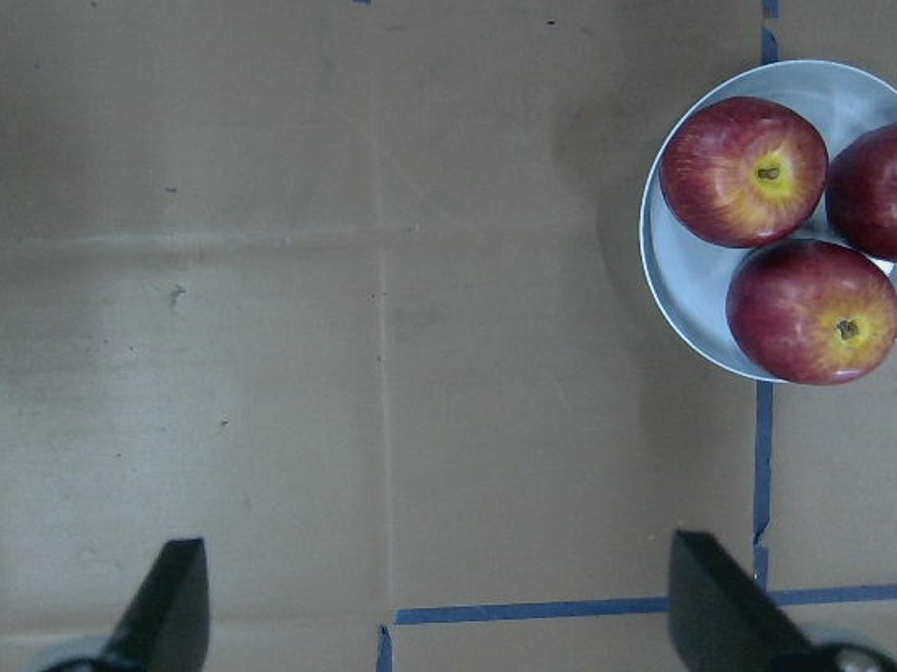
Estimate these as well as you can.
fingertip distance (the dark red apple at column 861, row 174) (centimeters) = 35.5
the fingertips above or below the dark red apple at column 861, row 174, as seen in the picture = below
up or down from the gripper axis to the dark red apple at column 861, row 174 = up
